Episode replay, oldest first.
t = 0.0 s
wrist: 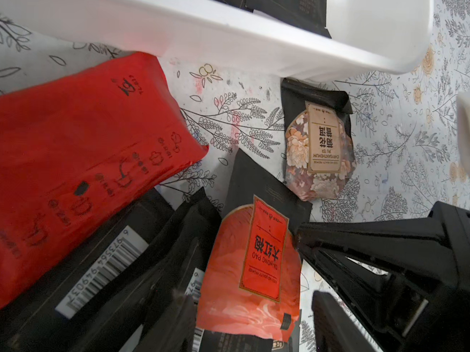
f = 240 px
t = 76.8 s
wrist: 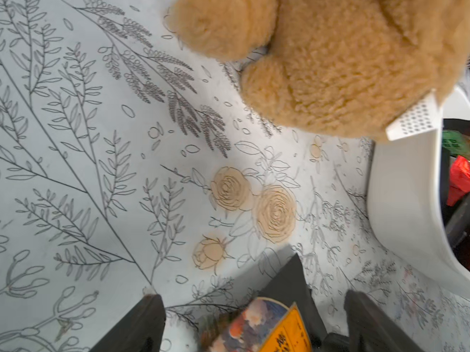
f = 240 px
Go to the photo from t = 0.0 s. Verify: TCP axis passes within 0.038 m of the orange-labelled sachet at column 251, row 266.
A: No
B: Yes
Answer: B
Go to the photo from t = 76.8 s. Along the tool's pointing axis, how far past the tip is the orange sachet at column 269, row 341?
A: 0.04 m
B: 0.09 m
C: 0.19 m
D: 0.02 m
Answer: D
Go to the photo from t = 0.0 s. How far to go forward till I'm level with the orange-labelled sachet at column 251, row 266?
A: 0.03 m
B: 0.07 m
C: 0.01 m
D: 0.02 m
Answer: A
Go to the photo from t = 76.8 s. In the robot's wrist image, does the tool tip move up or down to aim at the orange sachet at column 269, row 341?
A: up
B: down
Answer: B
